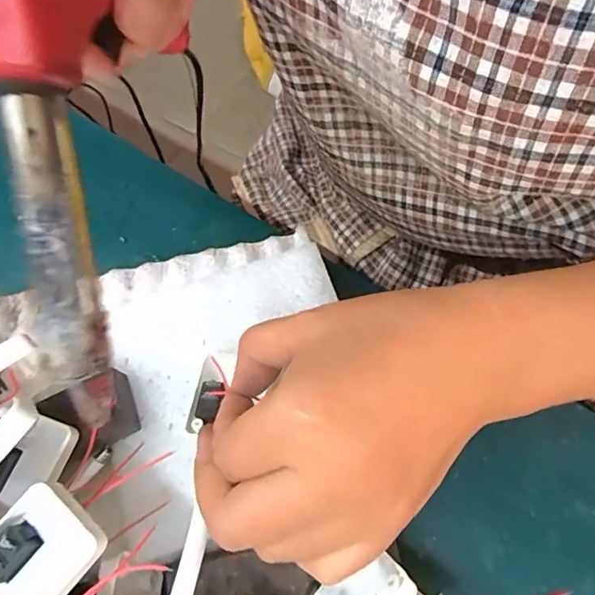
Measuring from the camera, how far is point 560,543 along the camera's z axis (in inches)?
9.41

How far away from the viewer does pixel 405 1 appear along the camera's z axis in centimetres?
14.9

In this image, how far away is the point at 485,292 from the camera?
186mm

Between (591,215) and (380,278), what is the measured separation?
0.155m

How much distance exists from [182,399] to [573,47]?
226 mm

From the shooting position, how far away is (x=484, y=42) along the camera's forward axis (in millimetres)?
137

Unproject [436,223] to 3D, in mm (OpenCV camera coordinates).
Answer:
(77, -41, 263)

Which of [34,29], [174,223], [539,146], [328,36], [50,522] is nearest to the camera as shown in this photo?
[34,29]

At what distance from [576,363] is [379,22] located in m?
0.143

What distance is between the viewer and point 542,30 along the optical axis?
127 mm

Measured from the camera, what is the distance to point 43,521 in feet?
0.657

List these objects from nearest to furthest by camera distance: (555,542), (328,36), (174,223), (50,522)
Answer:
(328,36) < (50,522) < (555,542) < (174,223)

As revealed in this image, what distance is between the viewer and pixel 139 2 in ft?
0.561

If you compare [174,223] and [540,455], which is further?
[174,223]

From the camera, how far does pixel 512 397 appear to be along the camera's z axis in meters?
0.184

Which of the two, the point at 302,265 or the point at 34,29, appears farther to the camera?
the point at 302,265

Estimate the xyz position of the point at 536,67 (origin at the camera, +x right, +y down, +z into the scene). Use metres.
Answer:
(0.067, -0.065, 0.132)

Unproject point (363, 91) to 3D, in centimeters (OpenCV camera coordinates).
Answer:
(2.6, -8.0, 18.7)

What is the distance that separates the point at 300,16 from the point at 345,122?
7.3 cm

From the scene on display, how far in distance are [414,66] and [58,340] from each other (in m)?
0.140

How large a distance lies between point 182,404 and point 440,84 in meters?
0.196

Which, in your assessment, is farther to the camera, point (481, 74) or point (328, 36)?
point (328, 36)

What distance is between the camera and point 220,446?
0.607ft
